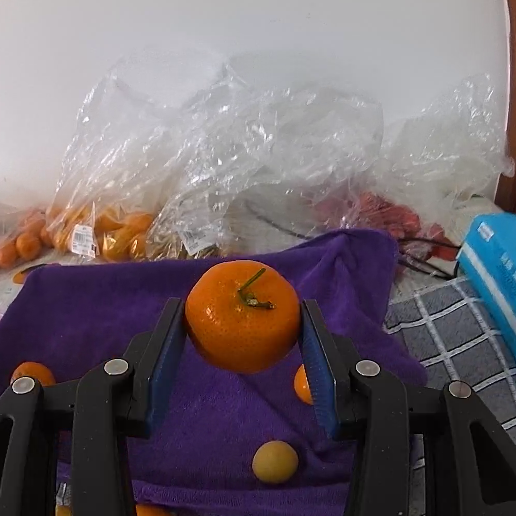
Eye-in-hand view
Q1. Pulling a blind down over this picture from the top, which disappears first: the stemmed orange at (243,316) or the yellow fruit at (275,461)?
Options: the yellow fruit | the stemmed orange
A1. the stemmed orange

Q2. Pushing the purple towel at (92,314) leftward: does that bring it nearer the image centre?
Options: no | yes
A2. no

